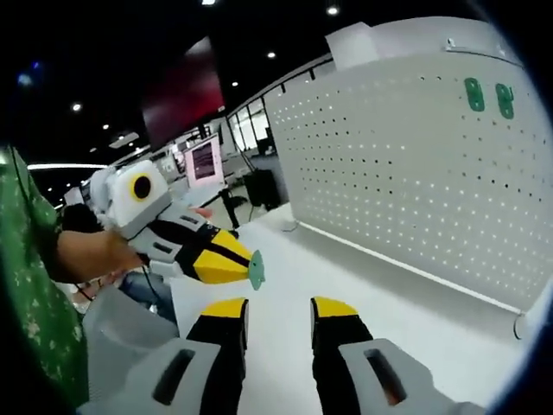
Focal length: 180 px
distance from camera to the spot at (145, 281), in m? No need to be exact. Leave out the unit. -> 0.75
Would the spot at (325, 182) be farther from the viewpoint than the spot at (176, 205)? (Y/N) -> Y
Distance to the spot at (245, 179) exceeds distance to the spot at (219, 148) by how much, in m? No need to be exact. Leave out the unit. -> 2.07
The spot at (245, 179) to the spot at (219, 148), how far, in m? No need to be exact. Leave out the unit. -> 2.11
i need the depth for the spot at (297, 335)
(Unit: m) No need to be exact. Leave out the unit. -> 0.24
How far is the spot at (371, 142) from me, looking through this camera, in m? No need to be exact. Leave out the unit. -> 0.26
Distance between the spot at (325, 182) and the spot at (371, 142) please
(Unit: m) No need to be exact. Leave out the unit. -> 0.15
